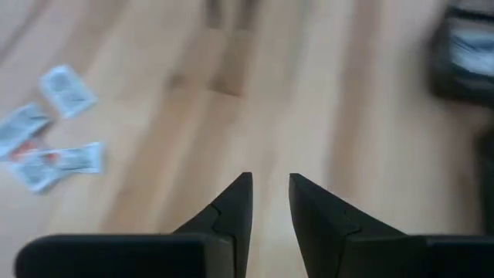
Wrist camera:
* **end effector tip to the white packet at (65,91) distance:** 254 mm.
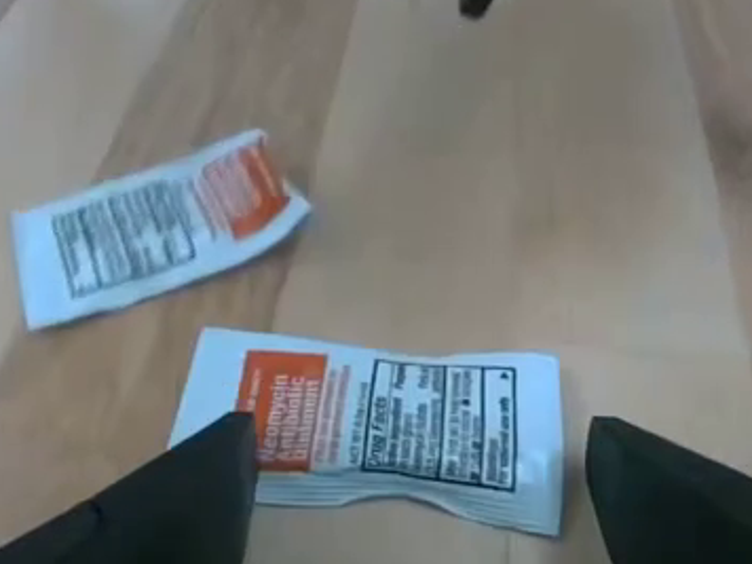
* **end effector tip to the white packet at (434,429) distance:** 3 mm.
